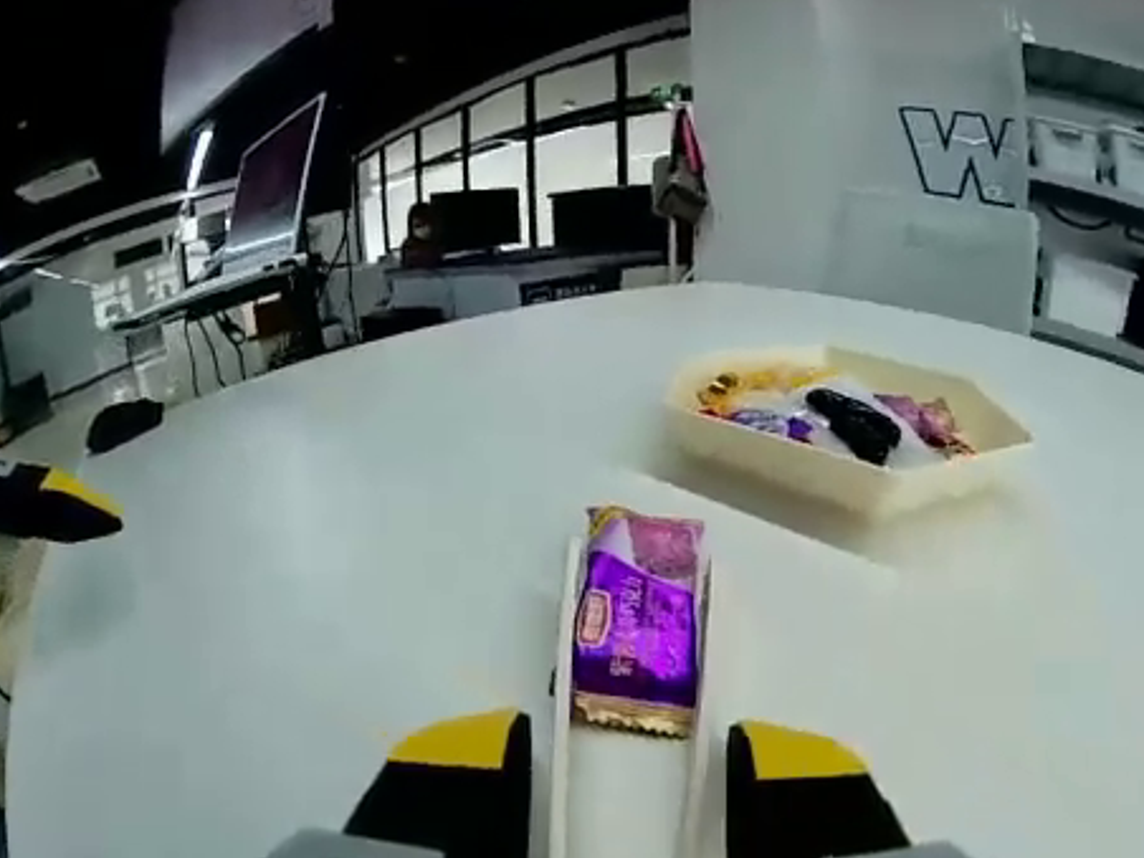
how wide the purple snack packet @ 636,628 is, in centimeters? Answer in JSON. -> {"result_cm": 3.4}
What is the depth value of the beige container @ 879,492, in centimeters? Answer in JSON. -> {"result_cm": 18.6}
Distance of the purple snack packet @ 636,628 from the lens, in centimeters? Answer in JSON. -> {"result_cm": 13.8}
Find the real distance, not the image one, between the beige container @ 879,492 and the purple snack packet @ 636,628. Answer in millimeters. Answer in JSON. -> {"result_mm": 111}
